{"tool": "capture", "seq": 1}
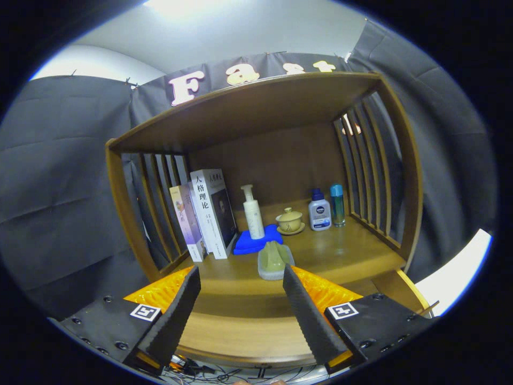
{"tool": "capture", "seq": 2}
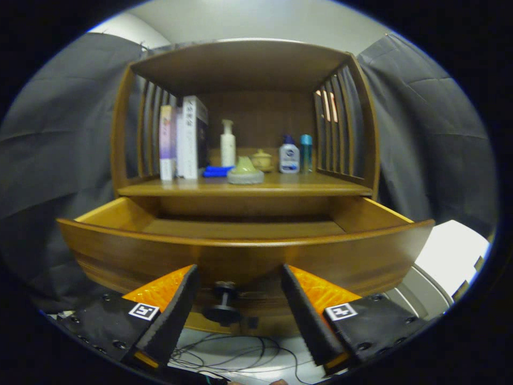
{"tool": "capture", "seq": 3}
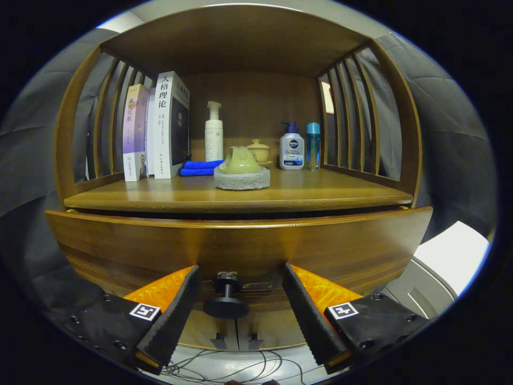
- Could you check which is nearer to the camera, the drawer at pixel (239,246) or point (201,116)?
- The drawer at pixel (239,246) is in front.
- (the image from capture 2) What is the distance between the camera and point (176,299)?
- The camera is 78mm from point (176,299).
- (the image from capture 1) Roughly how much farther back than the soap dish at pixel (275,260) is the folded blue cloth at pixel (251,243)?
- Roughly 144mm.
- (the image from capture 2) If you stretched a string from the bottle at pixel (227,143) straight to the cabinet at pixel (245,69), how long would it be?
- Somewhere around 290mm.
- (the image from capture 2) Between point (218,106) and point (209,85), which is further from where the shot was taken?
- The more distant is point (218,106).
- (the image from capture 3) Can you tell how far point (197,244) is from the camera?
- 130mm from the camera.
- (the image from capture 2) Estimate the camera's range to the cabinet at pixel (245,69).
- The depth is 409mm.
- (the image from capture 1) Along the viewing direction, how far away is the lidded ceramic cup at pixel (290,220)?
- The depth is 497mm.
